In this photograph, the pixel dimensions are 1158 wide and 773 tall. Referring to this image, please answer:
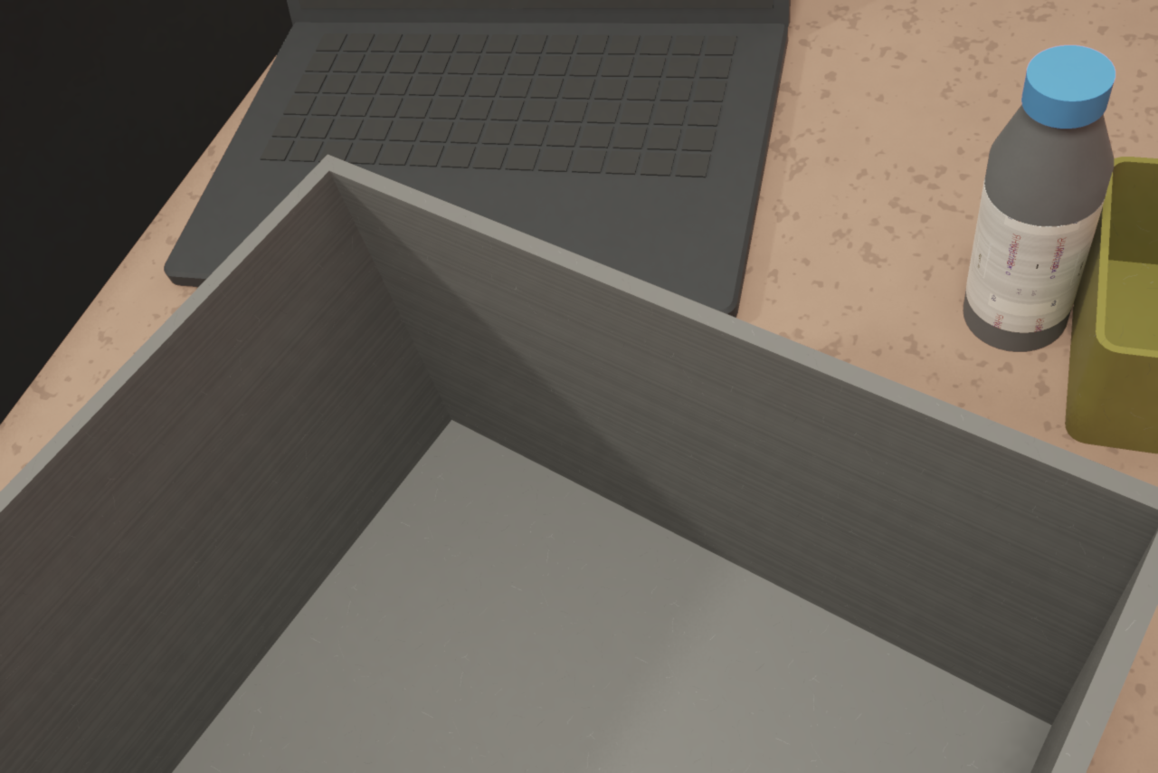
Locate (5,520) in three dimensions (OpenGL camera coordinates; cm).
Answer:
(-17.6, -4.1, -34.4)

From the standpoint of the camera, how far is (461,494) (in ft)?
1.685

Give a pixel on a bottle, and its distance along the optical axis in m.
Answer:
(1041, 202), 0.431 m

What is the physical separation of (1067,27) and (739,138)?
7.73 inches

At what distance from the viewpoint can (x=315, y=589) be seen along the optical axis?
1.633 feet

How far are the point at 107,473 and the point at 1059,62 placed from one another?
0.365m

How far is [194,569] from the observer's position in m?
0.425

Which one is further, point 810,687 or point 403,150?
point 403,150

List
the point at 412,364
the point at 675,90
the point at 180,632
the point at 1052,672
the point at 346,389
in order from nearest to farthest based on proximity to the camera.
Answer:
the point at 1052,672
the point at 180,632
the point at 346,389
the point at 412,364
the point at 675,90

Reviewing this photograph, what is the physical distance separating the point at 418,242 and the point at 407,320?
0.235 feet

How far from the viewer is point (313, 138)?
65.9 cm

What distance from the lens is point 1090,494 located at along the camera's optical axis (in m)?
0.290

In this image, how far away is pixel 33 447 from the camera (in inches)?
22.76

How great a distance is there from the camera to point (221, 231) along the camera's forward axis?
62.8 centimetres

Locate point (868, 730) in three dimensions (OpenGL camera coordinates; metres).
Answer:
(0.109, -0.130, -0.424)

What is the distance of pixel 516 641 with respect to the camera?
1.537 feet

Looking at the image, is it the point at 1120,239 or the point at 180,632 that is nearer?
the point at 180,632

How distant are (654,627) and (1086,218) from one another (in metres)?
0.236
